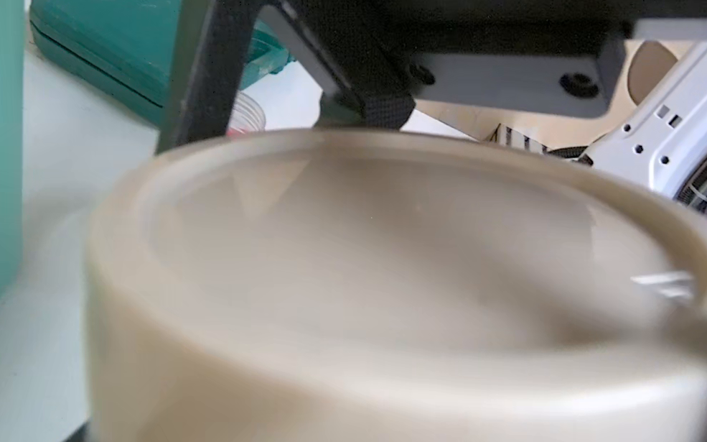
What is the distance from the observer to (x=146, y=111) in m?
0.457

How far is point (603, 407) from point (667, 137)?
36.8 cm

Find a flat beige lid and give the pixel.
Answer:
[408,277]

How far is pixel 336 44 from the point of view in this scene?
113 mm

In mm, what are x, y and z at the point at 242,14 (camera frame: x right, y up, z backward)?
(-22, 40, -95)

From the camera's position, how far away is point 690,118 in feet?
1.088

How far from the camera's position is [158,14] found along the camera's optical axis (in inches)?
19.59

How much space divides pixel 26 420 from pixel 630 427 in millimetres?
330

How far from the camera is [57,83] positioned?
461mm

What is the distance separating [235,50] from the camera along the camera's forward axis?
96mm

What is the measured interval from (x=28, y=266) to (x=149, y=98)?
16.8cm

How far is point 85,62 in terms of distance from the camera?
45.8cm

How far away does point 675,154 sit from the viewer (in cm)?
34.0

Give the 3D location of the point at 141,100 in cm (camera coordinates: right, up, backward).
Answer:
(-19.7, 10.7, -45.4)
